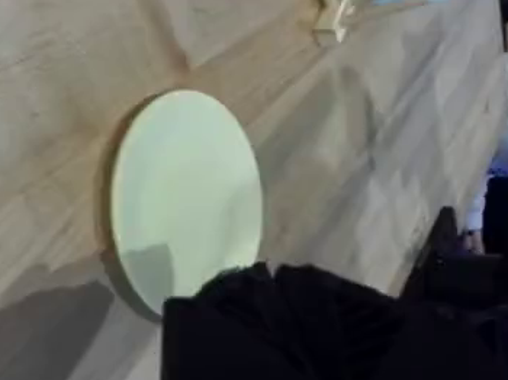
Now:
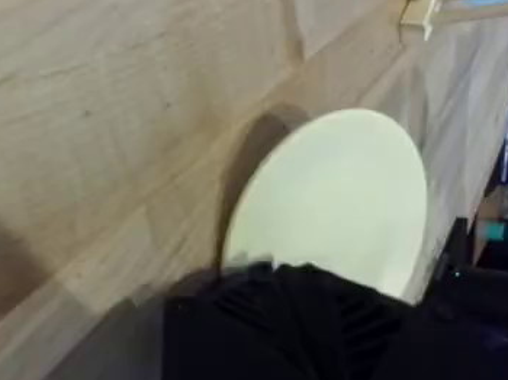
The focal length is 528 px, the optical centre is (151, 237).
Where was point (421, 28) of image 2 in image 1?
[332, 31]
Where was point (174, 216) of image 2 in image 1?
[57, 203]
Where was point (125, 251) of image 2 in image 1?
[7, 231]
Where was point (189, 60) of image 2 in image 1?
[54, 78]
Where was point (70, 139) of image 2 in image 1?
out of view
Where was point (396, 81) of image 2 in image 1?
[321, 81]
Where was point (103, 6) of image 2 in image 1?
out of view
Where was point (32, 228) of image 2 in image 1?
out of view
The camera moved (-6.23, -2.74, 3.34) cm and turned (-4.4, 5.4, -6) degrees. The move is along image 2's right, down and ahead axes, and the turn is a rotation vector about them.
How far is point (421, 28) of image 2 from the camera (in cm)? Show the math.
In image 1: (332, 31)
Lens distortion: small
Without the rotation = (332, 31) rotated by (4.4, -5.4, 6) degrees = (305, 8)
Shift in x = 305 - 421 = -116 px
Pixels from centre = 305 - 151 = 154 px
Depth = (focal length · move right - pixels from centre · move ahead) / shift = (528 · (-6.23) - 154 · 3.34) / (-116) = (-3289.44 - 514.36) / (-116) = -3803.8 / (-116) = 32.8 cm
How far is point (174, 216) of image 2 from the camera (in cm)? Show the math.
In image 1: (57, 203)
Lens distortion: small
Without the rotation = (57, 203) rotated by (4.4, -5.4, 6) degrees = (10, 148)
Shift in x = 10 - 174 = -164 px
Pixels from centre = 10 - 151 = -141 px
Depth = (focal length · move right - pixels from centre · move ahead) / shift = (528 · (-6.23) - (-141) · 3.34) / (-164) = (-3289.44 - (-470.94)) / (-164) = -2818.5 / (-164) = 17.2 cm
